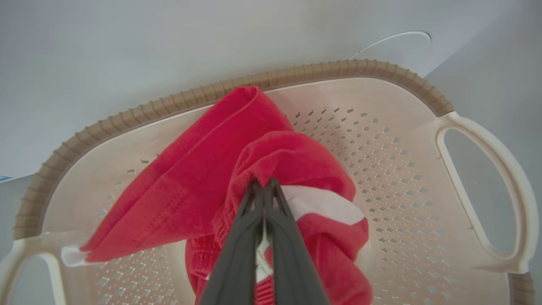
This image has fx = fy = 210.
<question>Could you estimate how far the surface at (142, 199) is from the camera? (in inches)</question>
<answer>5.1</answer>
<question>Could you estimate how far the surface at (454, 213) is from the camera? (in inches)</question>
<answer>5.4</answer>
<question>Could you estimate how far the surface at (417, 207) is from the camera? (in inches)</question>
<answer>6.4</answer>
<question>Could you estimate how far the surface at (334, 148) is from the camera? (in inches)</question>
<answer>8.1</answer>
